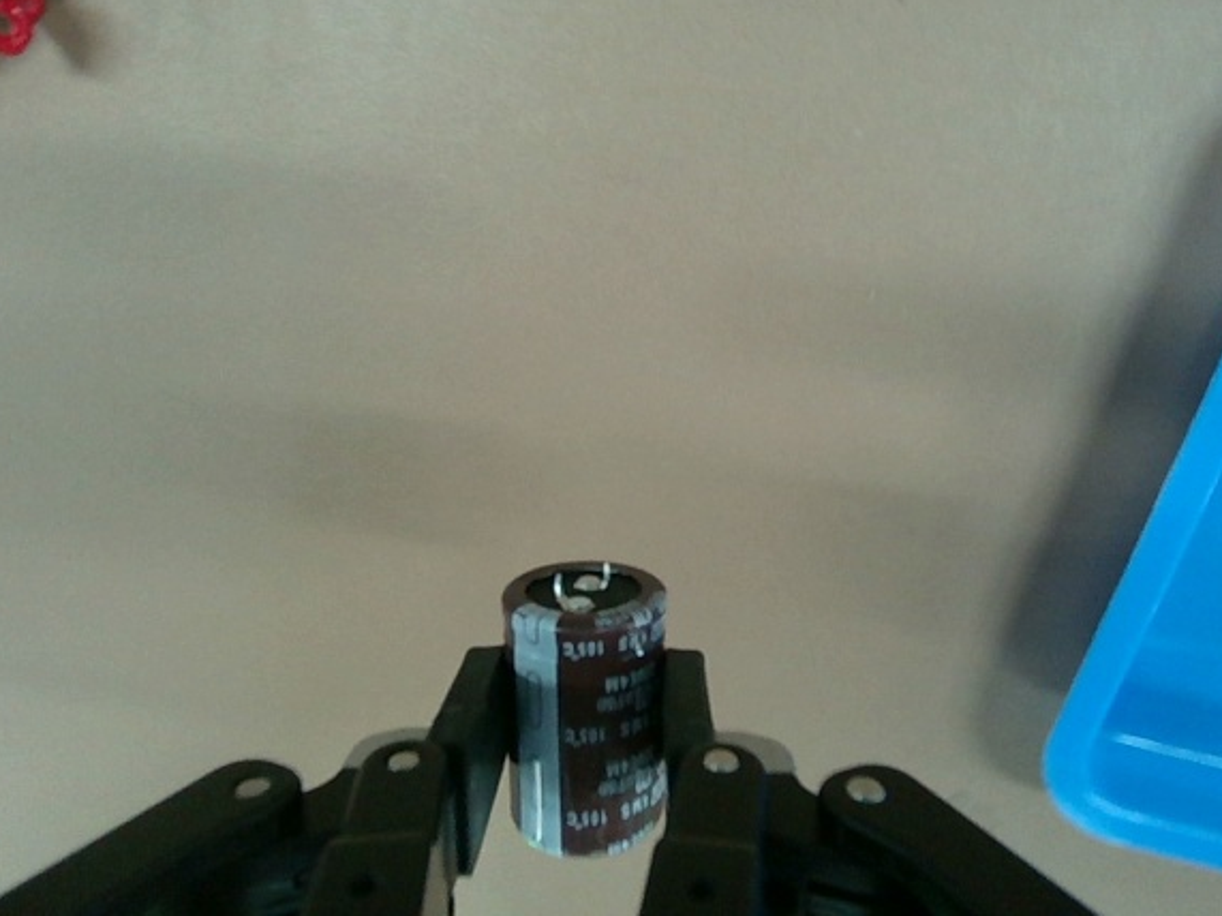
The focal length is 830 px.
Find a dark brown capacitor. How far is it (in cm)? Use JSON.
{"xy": [585, 711], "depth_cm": 14.3}
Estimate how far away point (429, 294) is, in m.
0.287
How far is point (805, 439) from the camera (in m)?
0.290
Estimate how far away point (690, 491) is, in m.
0.300
